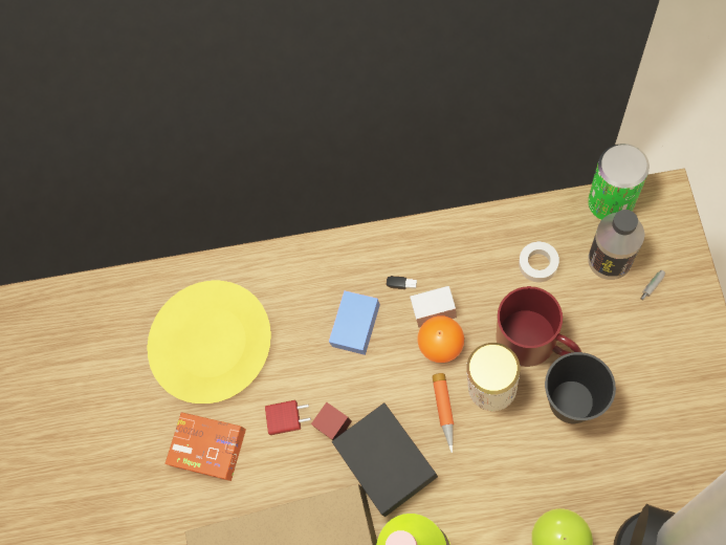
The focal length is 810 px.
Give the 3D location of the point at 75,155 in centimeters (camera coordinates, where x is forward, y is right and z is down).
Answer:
(141.3, -49.9, -20.3)

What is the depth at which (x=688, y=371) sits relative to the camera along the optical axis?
1086 mm

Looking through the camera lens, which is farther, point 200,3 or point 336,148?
point 336,148

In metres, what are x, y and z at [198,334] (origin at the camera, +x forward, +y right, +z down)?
(1.199, -0.243, 0.092)

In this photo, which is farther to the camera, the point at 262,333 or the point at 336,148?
the point at 336,148

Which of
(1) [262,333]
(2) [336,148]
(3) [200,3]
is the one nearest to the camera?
(3) [200,3]

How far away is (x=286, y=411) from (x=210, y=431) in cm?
10.8

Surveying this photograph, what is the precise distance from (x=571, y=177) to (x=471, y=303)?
690mm

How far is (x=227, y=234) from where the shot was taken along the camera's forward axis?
1.79 metres

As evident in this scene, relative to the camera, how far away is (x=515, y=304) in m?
1.11

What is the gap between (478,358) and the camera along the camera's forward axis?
39.70 inches

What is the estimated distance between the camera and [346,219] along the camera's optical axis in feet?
5.88

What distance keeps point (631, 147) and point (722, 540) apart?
54.6 cm

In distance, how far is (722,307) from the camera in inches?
43.66

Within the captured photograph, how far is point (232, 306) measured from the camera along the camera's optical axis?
1.20 m

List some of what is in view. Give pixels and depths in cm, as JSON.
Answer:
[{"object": "can", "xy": [492, 376], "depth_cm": 99.8}, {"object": "cup", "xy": [579, 387], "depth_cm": 109.5}]

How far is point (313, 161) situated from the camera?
1535 mm

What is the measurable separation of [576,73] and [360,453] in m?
0.74
